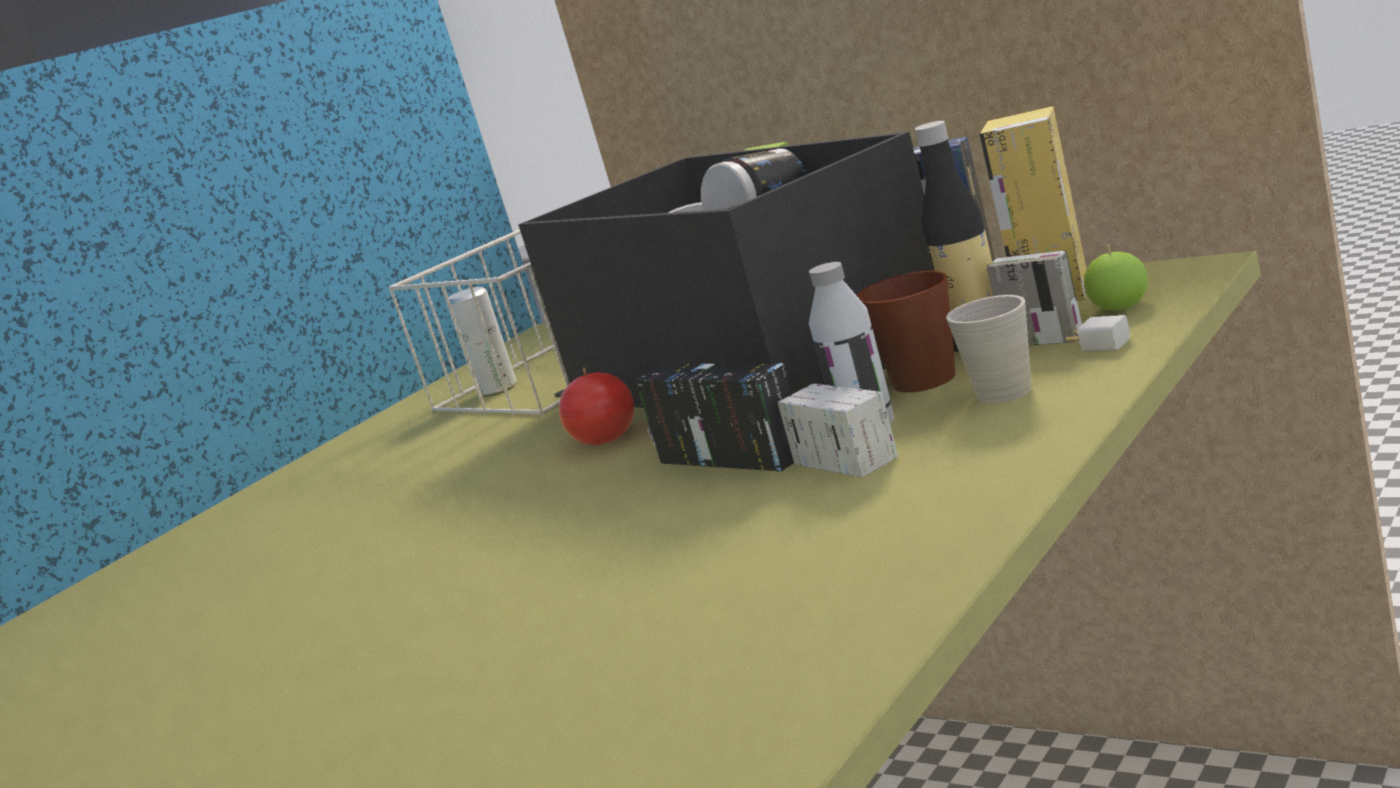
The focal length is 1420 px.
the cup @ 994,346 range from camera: 4.1 feet
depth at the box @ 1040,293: 4.5 feet
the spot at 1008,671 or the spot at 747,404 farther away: the spot at 1008,671
